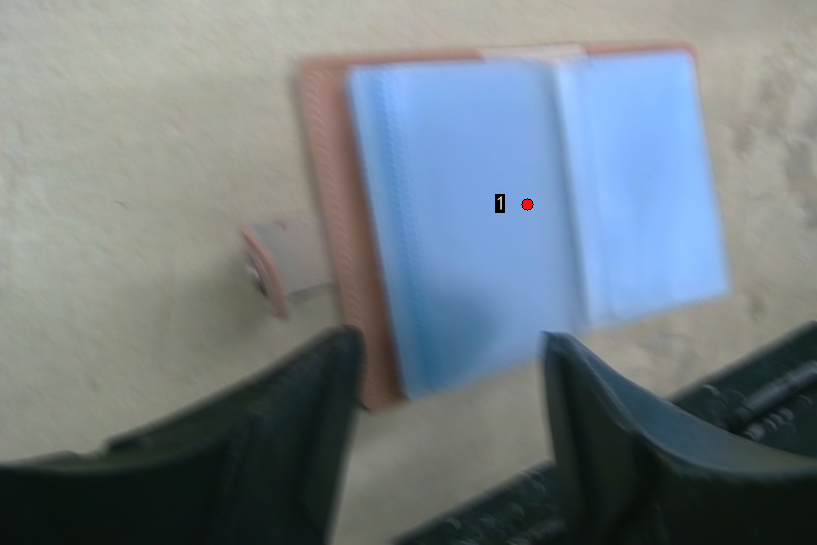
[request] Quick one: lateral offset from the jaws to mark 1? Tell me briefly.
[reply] Probably 24 millimetres to the right.
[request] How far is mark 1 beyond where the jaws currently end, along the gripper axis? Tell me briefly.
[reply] 47 millimetres.
